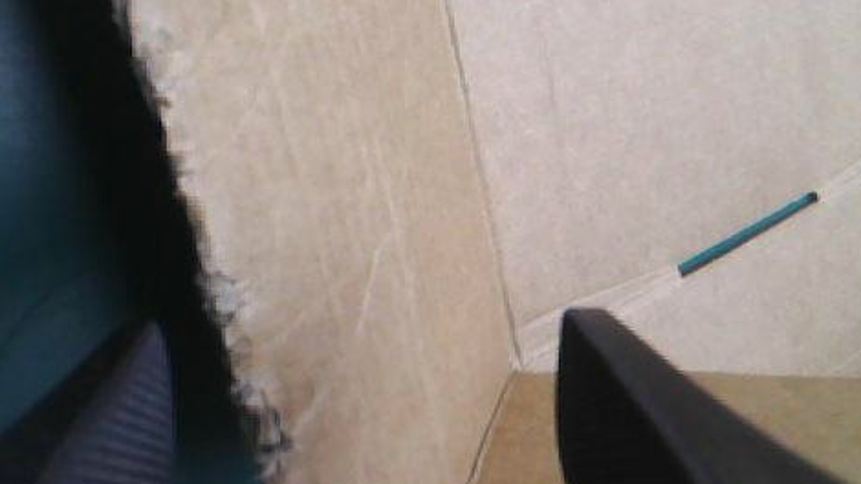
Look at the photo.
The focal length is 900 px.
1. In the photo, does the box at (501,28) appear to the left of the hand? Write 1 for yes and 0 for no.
0
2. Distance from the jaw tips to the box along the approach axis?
9.7 cm along the approach axis.
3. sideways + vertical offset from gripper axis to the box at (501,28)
It's 3.2 cm right and 2.5 cm up.
